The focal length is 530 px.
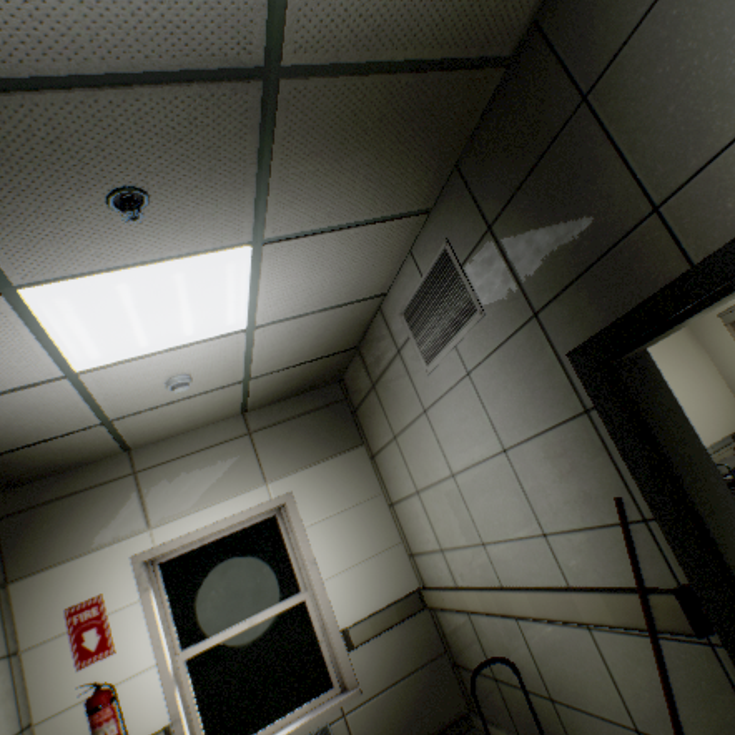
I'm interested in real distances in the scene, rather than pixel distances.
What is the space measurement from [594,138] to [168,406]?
3599mm

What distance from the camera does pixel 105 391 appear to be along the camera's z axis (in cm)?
359

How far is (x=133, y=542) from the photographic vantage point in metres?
4.80

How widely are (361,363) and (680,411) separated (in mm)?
3125

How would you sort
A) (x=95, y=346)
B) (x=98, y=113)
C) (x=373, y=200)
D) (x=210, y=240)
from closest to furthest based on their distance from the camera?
(x=98, y=113)
(x=210, y=240)
(x=373, y=200)
(x=95, y=346)

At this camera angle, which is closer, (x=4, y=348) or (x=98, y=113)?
(x=98, y=113)

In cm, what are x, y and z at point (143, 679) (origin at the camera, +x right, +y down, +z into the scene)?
(-167, 235, 450)

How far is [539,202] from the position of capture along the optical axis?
213 centimetres

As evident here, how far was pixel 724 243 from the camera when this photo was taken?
4.80 ft

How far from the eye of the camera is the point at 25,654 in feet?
14.5

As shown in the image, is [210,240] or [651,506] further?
[210,240]

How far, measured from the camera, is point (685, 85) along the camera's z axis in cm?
141

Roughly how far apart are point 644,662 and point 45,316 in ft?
10.3

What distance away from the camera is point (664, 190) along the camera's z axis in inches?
62.4

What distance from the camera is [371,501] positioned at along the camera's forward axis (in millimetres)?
5309

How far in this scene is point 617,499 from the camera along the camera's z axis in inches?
87.3

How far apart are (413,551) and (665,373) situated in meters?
4.17

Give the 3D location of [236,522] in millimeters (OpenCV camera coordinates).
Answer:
(-1125, 1354, 5031)

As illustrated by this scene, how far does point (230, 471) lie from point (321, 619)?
154cm

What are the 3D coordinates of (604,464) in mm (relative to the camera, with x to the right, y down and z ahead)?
(1041, 418, 2265)

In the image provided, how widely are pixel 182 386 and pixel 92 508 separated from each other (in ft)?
5.83

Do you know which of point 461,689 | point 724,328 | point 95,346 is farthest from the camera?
point 724,328

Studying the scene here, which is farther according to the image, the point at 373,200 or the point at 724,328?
the point at 724,328
